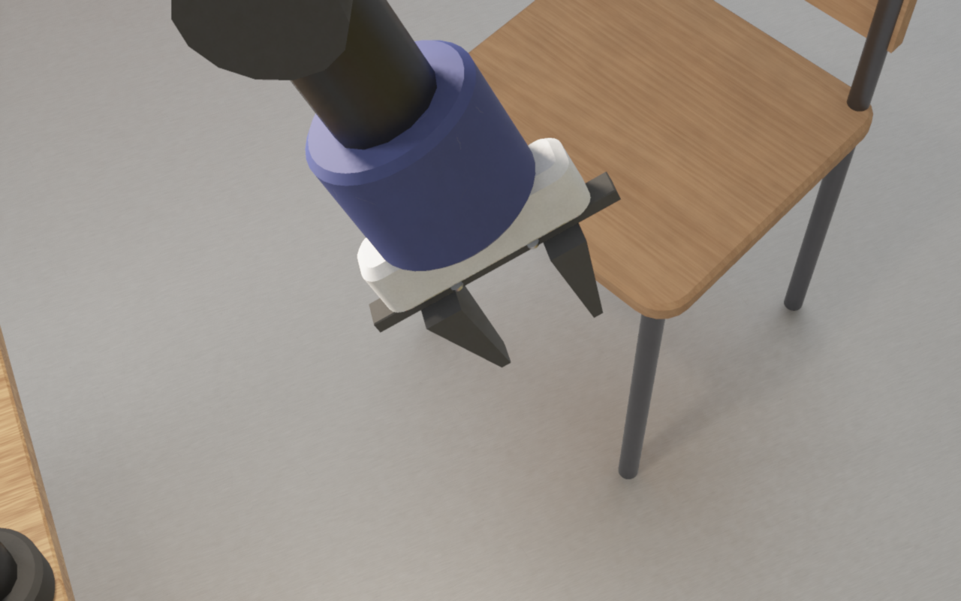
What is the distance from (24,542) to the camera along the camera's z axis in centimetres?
87.7

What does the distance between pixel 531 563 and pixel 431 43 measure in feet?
4.67

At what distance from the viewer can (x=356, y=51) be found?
1.427 feet

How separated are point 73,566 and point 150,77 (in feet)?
2.88

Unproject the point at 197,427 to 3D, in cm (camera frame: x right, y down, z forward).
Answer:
(-40.8, 18.2, 195.3)

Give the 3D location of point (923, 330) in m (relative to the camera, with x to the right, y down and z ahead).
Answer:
(0.657, 0.044, 2.012)

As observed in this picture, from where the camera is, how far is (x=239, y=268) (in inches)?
82.60

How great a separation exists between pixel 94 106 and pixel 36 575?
1.54m

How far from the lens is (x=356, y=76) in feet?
1.44

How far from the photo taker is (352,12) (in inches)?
16.90

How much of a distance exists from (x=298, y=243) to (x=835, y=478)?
88.1cm

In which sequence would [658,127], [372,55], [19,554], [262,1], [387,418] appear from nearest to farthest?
[262,1]
[372,55]
[19,554]
[658,127]
[387,418]

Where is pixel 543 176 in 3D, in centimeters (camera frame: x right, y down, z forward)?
(2.3, -4.6, 49.8)

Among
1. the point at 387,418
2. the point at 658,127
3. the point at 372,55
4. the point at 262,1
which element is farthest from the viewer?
the point at 387,418

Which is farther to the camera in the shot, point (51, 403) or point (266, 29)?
point (51, 403)

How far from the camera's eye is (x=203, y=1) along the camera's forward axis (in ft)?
1.33

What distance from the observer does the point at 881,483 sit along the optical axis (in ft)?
6.18

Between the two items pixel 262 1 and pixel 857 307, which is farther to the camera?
pixel 857 307

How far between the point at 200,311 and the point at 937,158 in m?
1.19

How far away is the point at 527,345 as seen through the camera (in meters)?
2.01

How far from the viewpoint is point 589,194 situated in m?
0.51

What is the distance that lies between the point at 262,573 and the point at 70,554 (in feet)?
0.88
